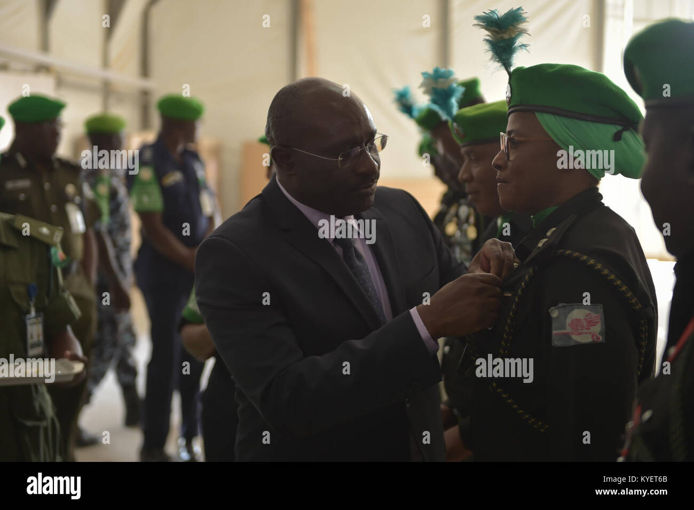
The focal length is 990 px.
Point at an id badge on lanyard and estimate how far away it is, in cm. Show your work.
Location: (34, 327)
Edge pixels: (32, 283), (35, 357)
Apparent span = √((35 - 32)² + (357 - 283)²) = 74 px
True span ≈ 19.1 cm
Distance from the camera = focal length · true span / apparent span = 990 · 19.1 / 74 = 255.5 cm
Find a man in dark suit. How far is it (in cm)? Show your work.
Location: (337, 294)
Edge pixels: (314, 78), (353, 458)
Apparent span = √((353 - 314)² + (458 - 78)²) = 382 px
True span ≈ 73.7 cm
Distance from the camera = focal length · true span / apparent span = 990 · 73.7 / 382 = 191.0 cm
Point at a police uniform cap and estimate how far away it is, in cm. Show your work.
Location: (570, 94)
Edge pixels: (509, 81), (640, 111)
Apparent span = √((640 - 509)² + (111 - 81)²) = 134 px
True span ≈ 25.1 cm
Distance from the camera = focal length · true span / apparent span = 990 · 25.1 / 134 = 185.4 cm
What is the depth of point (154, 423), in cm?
377.3
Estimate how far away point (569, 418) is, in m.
1.75
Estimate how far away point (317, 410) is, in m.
1.79
